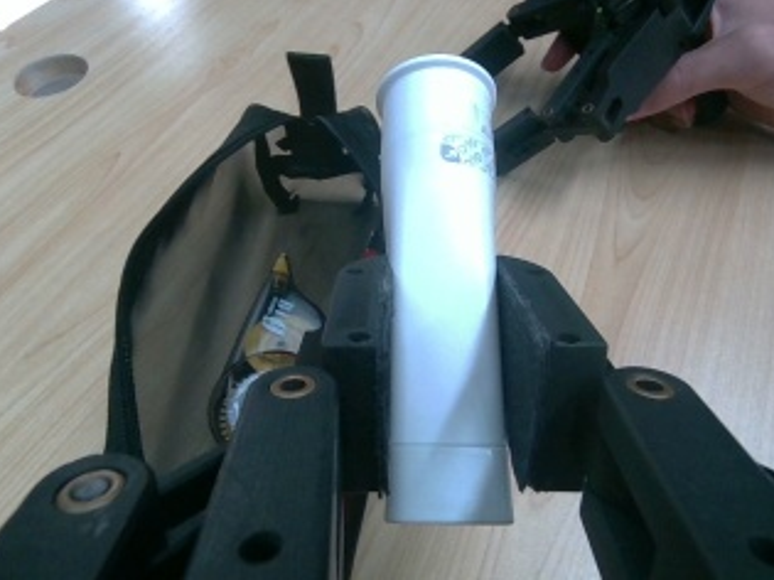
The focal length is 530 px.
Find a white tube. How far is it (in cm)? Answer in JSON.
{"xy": [438, 274], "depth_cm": 9.7}
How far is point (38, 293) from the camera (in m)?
0.26
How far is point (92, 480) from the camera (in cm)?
5.9
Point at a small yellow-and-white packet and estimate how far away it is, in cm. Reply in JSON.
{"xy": [283, 325], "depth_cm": 23.0}
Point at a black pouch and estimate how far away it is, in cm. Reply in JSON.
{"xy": [183, 274], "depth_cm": 19.8}
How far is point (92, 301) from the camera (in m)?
0.26
